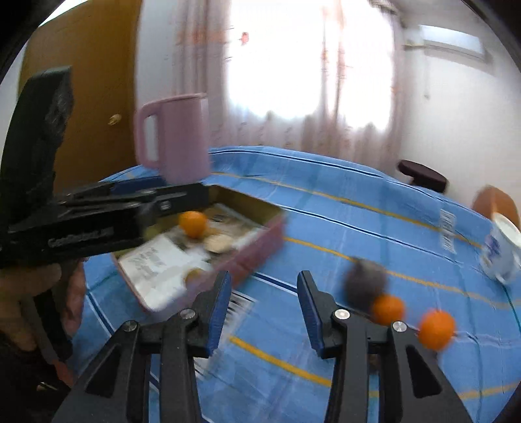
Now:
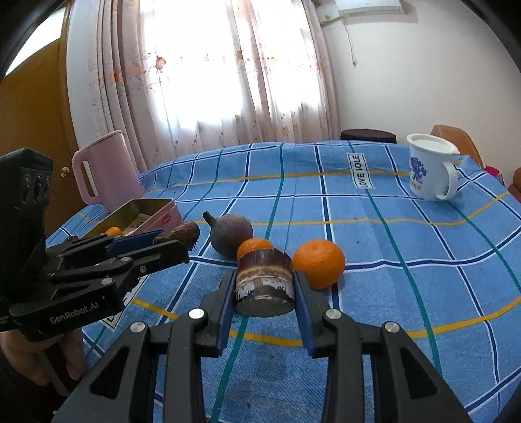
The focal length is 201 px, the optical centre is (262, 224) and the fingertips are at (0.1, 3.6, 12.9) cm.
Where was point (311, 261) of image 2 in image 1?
[436, 331]
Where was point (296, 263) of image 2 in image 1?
[423, 330]
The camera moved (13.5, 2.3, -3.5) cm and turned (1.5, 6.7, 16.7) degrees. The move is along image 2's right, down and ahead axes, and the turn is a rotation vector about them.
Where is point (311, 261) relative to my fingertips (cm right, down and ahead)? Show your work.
Match in image 1: (436, 331)
Lens distortion: too large to triangulate
Depth: about 15.9 cm
Right of the camera = (x - centre x) * depth / focal length = (311 - 262) * 15.9 / 201 = 3.9 cm
Down from the camera = (y - centre y) * depth / focal length = (261 - 224) * 15.9 / 201 = 2.9 cm
From the fingertips = (right, down, depth) - fingertips = (3.9, 2.9, 15.9) - (0.1, 3.6, 12.9) = (3.8, -0.7, 3.0) cm
Would the fingertips close on that exact spot? no
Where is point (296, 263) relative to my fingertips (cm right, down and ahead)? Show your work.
Match in image 1: (423, 330)
Lens distortion: too large to triangulate
Depth: about 16.9 cm
Right of the camera = (x - centre x) * depth / focal length = (296 - 262) * 16.9 / 201 = 2.9 cm
Down from the camera = (y - centre y) * depth / focal length = (263 - 224) * 16.9 / 201 = 3.3 cm
From the fingertips = (right, down, depth) - fingertips = (2.9, 3.3, 16.9) - (0.1, 3.6, 12.9) = (2.8, -0.3, 4.0) cm
Would the fingertips close on that exact spot? no
